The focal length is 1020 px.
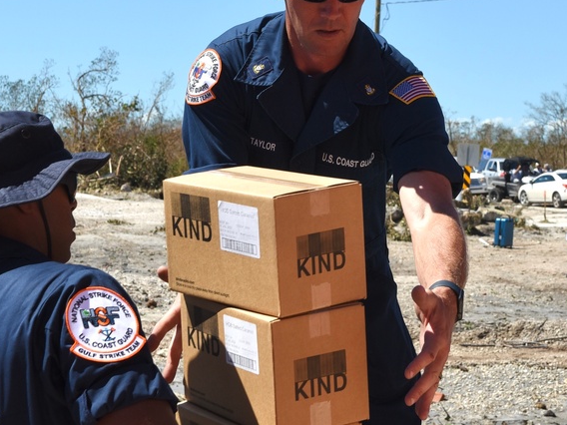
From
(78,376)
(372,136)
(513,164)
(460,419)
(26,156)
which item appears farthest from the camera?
(513,164)

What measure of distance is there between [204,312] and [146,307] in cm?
1009

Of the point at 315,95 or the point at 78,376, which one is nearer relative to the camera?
the point at 78,376

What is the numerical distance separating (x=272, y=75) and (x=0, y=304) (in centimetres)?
123

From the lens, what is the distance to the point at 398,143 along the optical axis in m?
2.92

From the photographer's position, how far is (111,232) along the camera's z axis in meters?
20.7

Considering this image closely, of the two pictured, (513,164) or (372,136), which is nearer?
(372,136)

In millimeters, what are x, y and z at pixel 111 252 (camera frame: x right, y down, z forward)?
(-2960, 694, 17722)

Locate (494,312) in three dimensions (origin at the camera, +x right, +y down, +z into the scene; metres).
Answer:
(2.70, 1.29, 12.90)

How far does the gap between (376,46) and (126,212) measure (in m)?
22.6

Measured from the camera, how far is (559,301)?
46.2 ft

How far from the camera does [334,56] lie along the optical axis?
117 inches

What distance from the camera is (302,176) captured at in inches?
97.1

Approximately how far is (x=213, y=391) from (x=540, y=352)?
28.0 feet

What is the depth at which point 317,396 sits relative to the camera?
2269mm

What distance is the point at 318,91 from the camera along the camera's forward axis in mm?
3024

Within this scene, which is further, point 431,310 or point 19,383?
point 431,310

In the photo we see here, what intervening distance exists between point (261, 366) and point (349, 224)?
369mm

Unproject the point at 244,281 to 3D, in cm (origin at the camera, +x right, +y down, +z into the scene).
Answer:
(-9, 15, 226)

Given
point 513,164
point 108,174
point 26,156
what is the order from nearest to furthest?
point 26,156 < point 108,174 < point 513,164

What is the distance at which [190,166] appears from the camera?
308 cm

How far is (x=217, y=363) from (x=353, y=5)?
1093 millimetres

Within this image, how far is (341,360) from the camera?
2.30 meters
